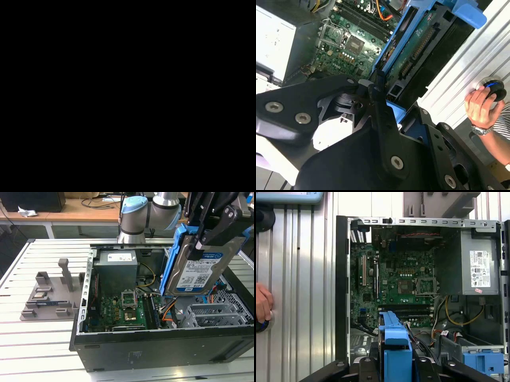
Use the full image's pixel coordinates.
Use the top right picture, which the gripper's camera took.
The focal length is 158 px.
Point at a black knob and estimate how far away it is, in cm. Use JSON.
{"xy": [494, 88], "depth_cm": 44.3}
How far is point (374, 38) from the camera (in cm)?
42.1
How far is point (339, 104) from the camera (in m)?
0.11
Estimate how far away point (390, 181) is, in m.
0.06
